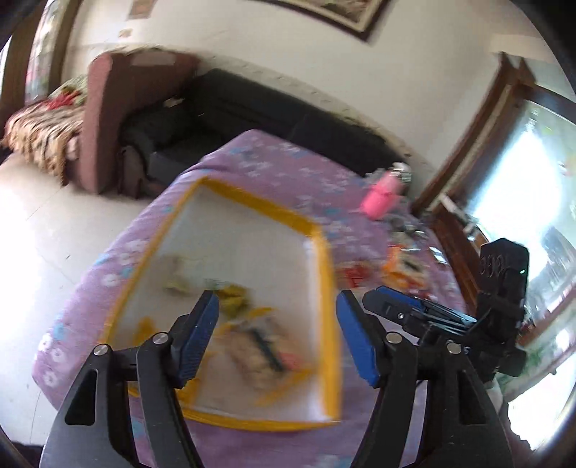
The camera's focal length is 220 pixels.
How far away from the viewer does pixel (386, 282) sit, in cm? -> 41.9 cm
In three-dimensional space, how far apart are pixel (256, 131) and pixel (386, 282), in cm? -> 63.5 cm
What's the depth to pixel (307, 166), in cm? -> 68.0 cm
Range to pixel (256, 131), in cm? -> 72.3 cm
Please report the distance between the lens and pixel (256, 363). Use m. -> 0.194 m
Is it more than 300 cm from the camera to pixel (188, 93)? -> Nope
